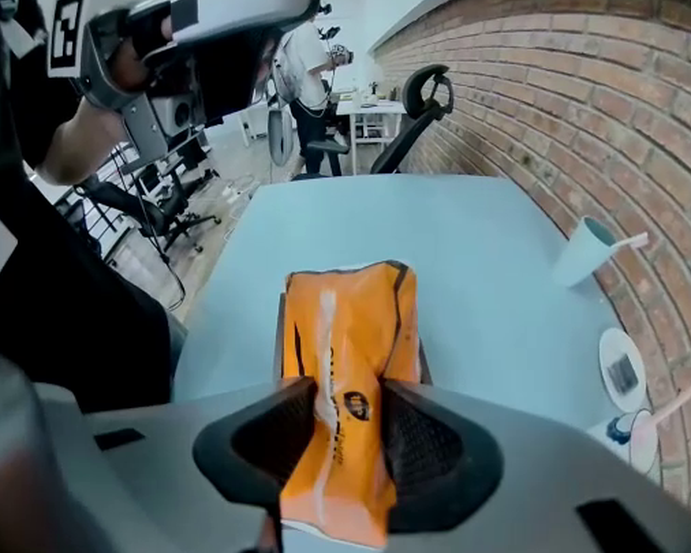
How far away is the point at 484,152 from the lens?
639mm

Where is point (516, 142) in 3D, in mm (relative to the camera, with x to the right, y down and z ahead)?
(530, -423, 463)

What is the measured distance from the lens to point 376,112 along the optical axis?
130.2cm

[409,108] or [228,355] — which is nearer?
[228,355]

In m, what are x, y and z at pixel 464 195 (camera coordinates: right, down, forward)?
(0.305, -0.209, 0.466)

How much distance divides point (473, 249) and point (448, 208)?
136mm

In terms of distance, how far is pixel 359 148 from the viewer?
2.376 m

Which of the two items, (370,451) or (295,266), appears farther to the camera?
(295,266)

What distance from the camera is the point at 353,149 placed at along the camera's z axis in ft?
5.028

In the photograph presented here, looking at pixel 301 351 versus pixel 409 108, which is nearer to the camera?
pixel 301 351

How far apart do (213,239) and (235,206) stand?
48.1 cm

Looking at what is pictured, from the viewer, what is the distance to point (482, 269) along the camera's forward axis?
1.051ft

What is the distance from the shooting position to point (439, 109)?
48.4 centimetres

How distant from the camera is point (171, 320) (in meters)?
0.289

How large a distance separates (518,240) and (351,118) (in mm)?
1508

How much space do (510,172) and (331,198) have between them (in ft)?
1.953

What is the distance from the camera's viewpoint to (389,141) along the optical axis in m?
1.492

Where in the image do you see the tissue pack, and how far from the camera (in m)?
(350, 342), 0.099 m
